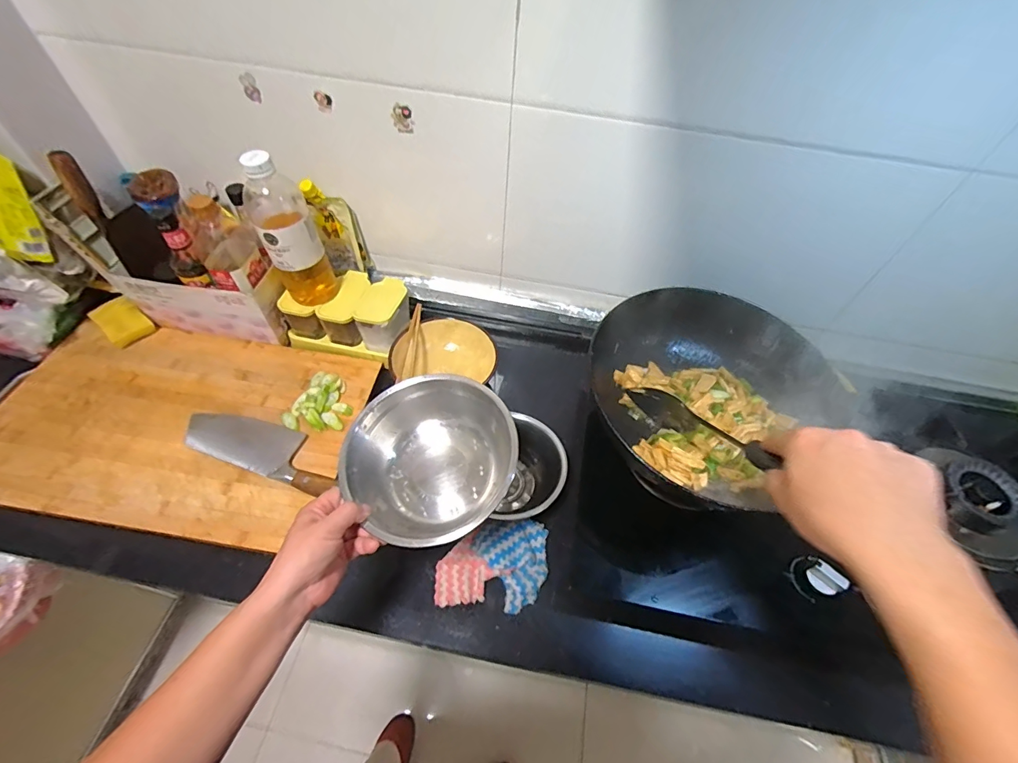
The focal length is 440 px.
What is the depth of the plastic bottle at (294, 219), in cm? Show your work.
Opposite edges: (244, 152), (329, 301)
Real size ≈ 26.5 cm
Size in pixels = √((329 − 244)² + (301 − 152)²) = 172 px
Distance from the camera = focal length × real size ÷ size in pixels = 440 × 26.5 ÷ 172 = 67.8 cm
